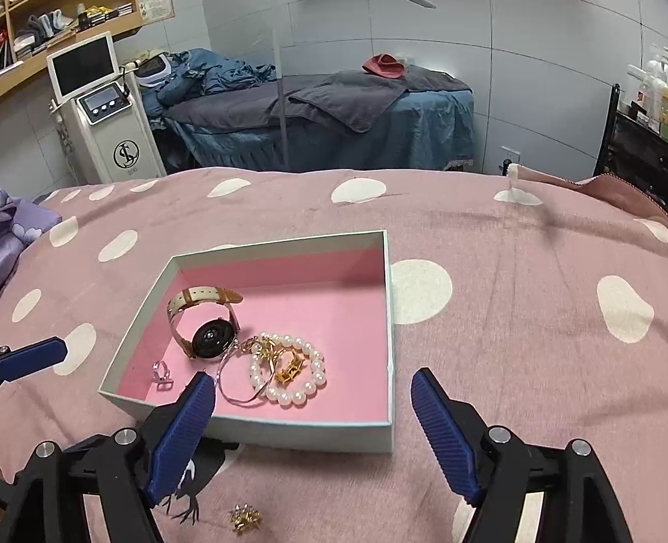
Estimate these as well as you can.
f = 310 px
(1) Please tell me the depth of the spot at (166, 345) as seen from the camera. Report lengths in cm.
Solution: 24.4 centimeters
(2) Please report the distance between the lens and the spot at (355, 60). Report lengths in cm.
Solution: 132.6 centimeters
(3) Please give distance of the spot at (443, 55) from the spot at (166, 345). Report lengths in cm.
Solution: 138.1 centimeters
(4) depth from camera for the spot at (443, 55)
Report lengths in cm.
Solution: 101.4 centimeters
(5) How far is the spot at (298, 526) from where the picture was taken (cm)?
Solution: 12.8 centimeters
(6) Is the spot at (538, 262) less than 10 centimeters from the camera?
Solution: No
